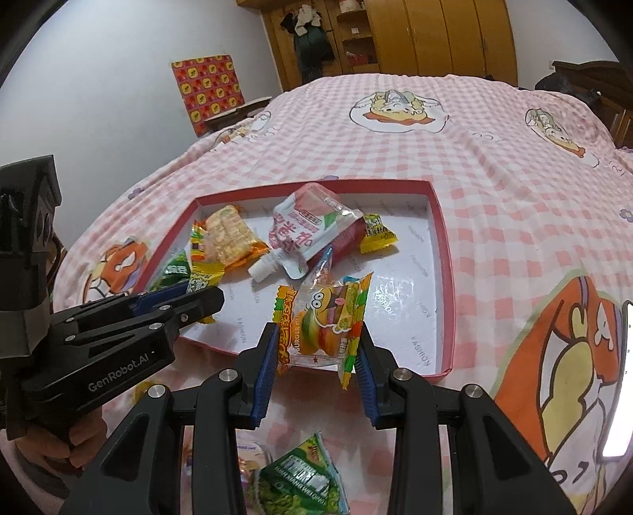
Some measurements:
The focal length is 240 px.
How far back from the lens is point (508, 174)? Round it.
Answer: 22 centimetres
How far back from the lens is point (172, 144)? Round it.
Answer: 150 centimetres
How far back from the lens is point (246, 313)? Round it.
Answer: 19 centimetres
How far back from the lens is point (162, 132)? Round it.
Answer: 139 centimetres
